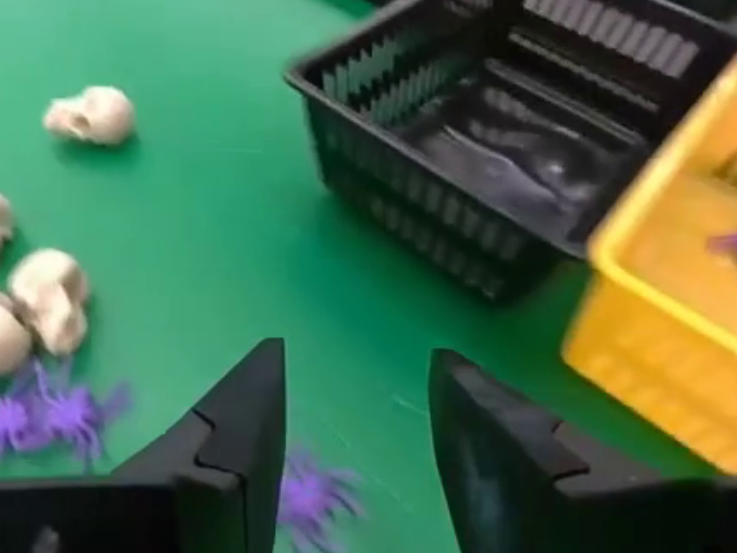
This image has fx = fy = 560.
Prompt: Compute the depth of the purple spider seen at (x=312, y=500) in camera coordinates. (in inches) Return JSON.
Response: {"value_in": 6.1}

Prompt: Compute the depth of the surface at (x=269, y=453) in camera coordinates. (in inches) Return JSON.
Response: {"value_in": 3.1}

Prompt: Compute the depth of the surface at (x=345, y=23) in camera coordinates. (in inches) Return JSON.
Response: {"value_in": 12.0}

Prompt: Compute the depth of the surface at (x=18, y=18) in camera coordinates. (in inches) Return JSON.
Response: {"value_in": 10.5}

Prompt: Compute the depth of the surface at (x=448, y=548) in camera coordinates. (in inches) Return JSON.
Response: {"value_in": 6.0}

Prompt: Compute the depth of the surface at (x=176, y=140) in camera coordinates. (in inches) Return JSON.
Response: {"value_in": 9.1}

Prompt: For the log: distance between the surface at (x=18, y=18) and the purple spider seen at (x=312, y=500) (inches)? Return JSON.
Response: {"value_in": 11.0}

Prompt: How far from the camera would you say the surface at (x=472, y=402) is (inches)? Return JSON.
Response: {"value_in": 3.2}

